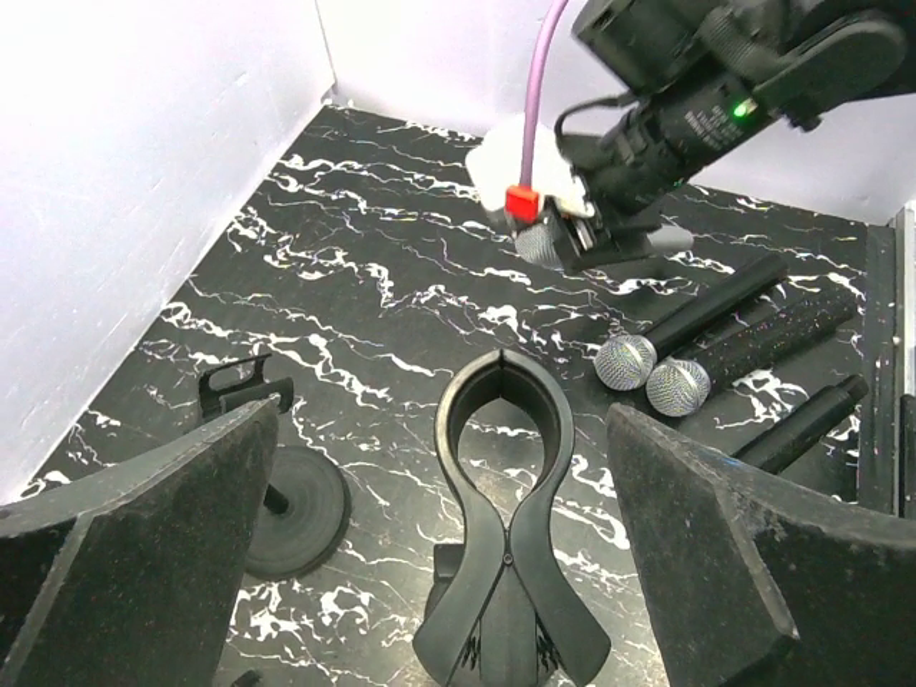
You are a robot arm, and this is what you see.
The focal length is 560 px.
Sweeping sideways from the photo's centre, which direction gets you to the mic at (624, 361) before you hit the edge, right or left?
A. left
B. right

B

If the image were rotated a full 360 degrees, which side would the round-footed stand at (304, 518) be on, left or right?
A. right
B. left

B

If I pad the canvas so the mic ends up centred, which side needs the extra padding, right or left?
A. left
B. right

B

